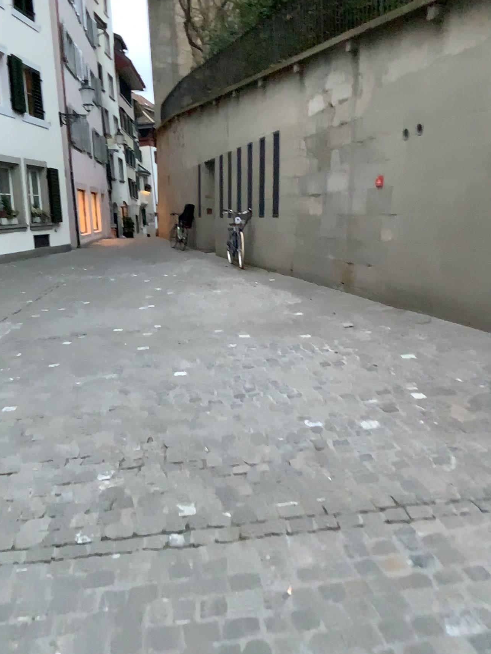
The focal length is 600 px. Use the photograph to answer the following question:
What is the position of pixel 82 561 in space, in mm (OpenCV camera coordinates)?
(-590, 850, 2207)

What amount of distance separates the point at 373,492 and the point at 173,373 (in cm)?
229

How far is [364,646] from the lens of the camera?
5.59 feet

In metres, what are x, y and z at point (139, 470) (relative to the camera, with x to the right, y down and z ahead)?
(-0.51, 0.70, 2.94)

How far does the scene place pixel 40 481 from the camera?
289 centimetres

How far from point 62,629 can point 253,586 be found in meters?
0.60

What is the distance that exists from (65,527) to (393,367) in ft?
8.93

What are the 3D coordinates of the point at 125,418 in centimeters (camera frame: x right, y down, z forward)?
(-73, 56, 366)

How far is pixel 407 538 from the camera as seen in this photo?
2.22m

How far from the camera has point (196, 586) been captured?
202 cm

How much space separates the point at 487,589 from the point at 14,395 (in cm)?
331

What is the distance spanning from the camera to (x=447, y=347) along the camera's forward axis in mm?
4929

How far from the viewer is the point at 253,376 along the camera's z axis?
14.4 feet

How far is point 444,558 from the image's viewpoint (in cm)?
209

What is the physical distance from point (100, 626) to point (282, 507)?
0.91 meters

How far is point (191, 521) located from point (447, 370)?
2.52 m

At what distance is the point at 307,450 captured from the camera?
3.07m

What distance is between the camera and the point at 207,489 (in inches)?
106
